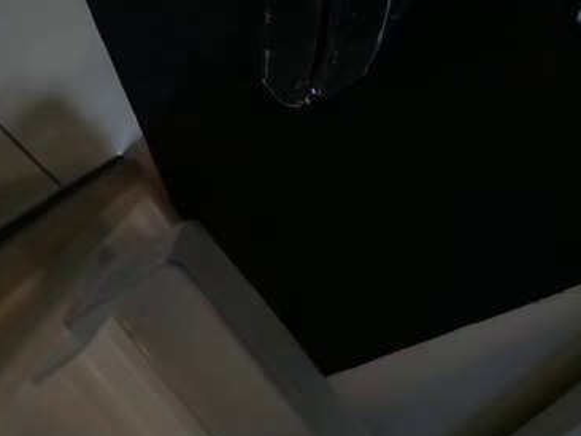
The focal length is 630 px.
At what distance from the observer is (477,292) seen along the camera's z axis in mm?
727

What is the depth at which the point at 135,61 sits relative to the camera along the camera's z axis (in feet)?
2.143

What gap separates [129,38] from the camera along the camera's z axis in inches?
25.47

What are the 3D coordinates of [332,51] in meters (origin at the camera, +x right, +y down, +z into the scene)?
(0.006, -0.023, 0.086)

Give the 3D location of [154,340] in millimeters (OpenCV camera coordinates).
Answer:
(-79, 70, 365)

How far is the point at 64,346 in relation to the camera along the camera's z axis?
34.2 cm

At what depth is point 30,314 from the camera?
0.316m

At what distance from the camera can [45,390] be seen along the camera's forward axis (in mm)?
319

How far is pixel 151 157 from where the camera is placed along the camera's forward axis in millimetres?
680

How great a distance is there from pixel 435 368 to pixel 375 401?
0.080 metres

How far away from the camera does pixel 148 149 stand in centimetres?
67.8

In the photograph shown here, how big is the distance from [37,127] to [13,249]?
365mm

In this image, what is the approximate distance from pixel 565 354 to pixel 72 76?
63.3 centimetres

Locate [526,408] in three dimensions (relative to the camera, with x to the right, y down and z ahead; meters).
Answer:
(0.272, 0.219, 0.765)

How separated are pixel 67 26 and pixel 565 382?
0.685 metres

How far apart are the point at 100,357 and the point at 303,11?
1.089 feet

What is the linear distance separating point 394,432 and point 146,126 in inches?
18.10

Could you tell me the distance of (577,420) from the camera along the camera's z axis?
0.703m
